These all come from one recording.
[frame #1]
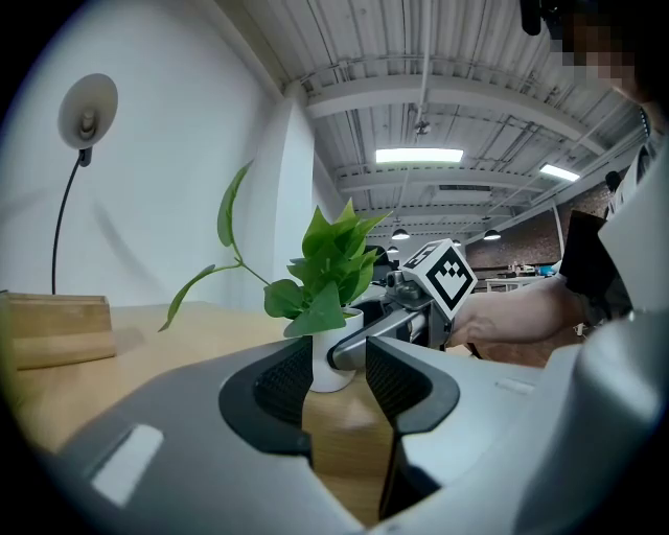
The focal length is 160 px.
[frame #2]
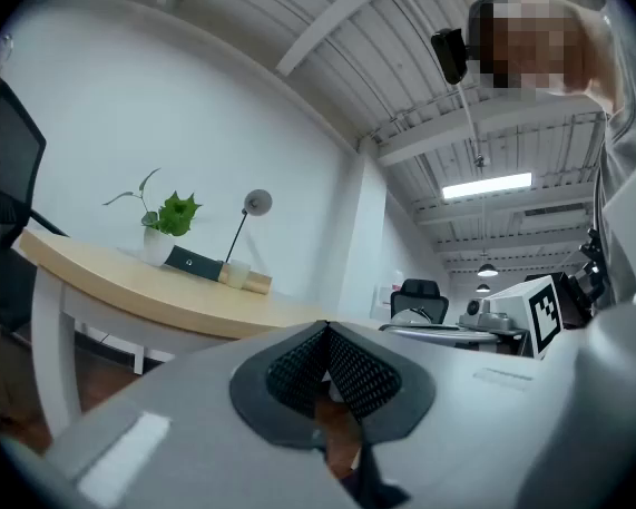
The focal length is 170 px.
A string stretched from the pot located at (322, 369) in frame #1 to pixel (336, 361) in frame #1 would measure 2.2 centimetres.
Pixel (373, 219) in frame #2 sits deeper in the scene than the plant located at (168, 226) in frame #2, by 141.8 centimetres.
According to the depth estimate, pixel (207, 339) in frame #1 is 25.4 centimetres from the camera.
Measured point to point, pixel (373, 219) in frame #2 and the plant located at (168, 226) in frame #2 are 176.6 centimetres apart.
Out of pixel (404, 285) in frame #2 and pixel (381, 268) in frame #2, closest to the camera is pixel (404, 285) in frame #2.
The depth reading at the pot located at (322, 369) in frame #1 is 13.8 centimetres.
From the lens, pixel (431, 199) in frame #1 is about 353.0 centimetres away.
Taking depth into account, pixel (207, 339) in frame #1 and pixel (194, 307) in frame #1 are 38.6 centimetres apart.
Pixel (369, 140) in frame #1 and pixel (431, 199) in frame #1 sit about 240.6 centimetres from each other.
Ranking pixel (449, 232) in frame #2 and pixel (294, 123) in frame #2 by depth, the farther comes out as pixel (449, 232) in frame #2.
